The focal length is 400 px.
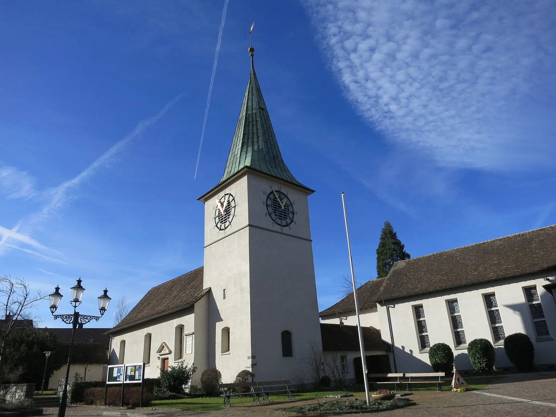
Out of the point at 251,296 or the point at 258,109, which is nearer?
the point at 251,296

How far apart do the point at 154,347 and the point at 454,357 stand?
19.4m

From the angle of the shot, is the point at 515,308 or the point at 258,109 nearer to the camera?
the point at 515,308

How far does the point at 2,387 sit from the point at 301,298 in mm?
15024

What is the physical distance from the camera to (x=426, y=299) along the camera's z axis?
27422 mm

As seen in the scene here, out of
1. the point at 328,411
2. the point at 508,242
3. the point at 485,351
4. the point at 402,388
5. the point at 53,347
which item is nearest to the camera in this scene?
the point at 328,411

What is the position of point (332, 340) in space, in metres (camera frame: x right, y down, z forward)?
(3.38, 8.15, 24.81)

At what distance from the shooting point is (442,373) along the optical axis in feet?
53.2

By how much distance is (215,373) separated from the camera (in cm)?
2094

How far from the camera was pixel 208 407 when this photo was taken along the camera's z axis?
1512 centimetres

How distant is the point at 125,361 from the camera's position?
100 ft

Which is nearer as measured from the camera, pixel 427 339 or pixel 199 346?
pixel 199 346

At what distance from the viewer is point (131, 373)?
54.0ft

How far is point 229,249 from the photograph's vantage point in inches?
940

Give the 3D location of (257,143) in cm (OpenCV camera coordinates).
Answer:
(-139, -448, 2758)

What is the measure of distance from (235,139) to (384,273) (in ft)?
90.4

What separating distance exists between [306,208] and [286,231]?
2.87 meters

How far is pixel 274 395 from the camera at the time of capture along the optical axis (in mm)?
19047

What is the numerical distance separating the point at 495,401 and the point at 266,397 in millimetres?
8371

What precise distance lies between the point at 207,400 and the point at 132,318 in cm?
1635

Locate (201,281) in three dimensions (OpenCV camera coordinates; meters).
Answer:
(-5.15, 4.91, 27.20)

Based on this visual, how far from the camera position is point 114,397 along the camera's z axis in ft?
56.1

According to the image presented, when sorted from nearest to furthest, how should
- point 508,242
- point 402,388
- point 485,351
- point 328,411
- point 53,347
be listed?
point 328,411, point 402,388, point 485,351, point 508,242, point 53,347
